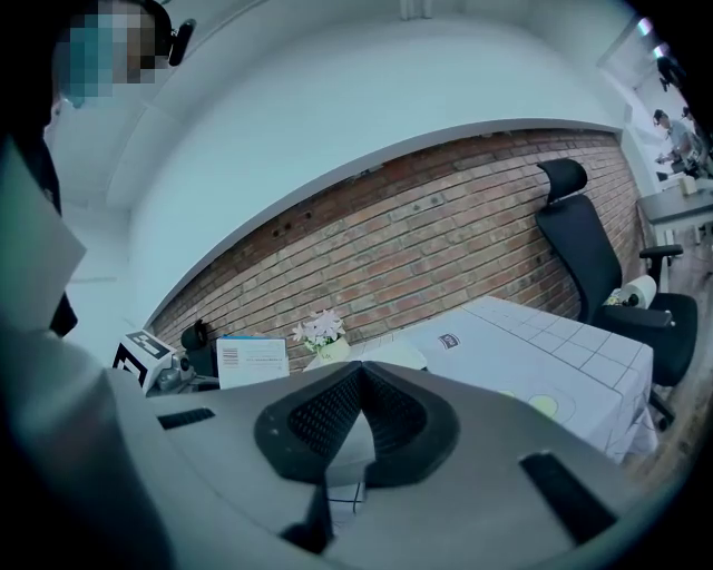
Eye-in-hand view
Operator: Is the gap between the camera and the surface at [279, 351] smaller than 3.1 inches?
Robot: no
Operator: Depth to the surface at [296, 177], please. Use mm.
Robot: 601 millimetres
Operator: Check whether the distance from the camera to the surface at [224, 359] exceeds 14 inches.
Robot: no
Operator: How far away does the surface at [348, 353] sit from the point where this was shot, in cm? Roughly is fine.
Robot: 64 centimetres
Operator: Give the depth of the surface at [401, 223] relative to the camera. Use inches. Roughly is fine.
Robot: 26 inches
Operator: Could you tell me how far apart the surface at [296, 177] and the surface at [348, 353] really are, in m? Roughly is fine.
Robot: 0.74 metres
